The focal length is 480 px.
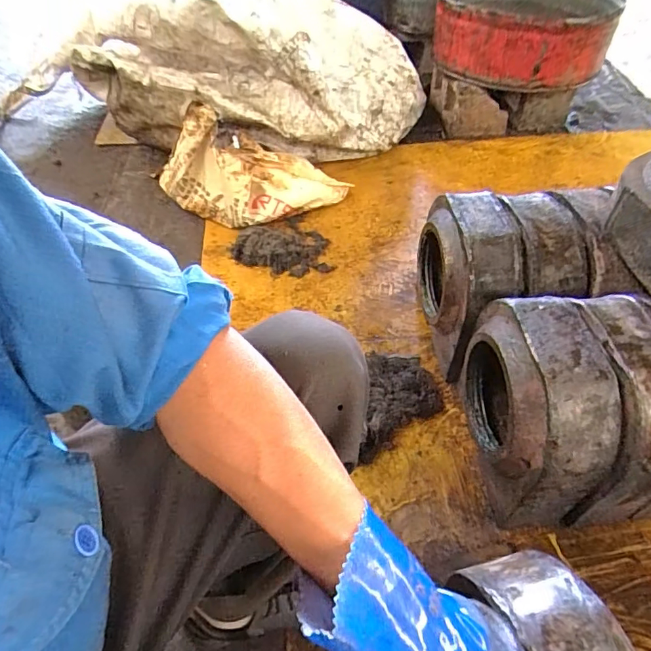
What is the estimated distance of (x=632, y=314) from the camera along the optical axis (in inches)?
26.57

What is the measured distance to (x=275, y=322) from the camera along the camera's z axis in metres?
0.425

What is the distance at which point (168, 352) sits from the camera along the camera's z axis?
30.4 cm

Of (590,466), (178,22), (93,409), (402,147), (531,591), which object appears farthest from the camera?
(402,147)

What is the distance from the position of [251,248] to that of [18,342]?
0.973m

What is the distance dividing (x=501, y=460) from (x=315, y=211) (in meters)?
0.884

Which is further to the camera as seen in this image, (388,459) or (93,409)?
(388,459)

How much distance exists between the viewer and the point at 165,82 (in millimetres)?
1292

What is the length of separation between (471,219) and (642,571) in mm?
618

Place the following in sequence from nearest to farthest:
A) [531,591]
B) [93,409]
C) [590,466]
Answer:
1. [93,409]
2. [531,591]
3. [590,466]

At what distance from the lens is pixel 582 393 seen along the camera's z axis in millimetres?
596

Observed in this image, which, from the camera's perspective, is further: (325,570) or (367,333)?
(367,333)

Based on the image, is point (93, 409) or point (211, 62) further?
point (211, 62)

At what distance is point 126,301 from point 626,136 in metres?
1.928

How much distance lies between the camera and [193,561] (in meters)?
0.386

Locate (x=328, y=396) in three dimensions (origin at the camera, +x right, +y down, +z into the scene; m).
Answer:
(0.002, 0.058, 0.394)

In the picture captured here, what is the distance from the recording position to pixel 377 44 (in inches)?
58.47

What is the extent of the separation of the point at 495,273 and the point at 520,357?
0.202 m

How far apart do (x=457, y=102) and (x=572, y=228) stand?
1.001 m

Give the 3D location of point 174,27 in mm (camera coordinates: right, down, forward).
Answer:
(-412, -816, 1305)

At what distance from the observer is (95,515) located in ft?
0.963

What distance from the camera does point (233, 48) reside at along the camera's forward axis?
1.316m

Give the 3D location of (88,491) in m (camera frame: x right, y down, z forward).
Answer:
(-0.145, 0.102, 0.293)
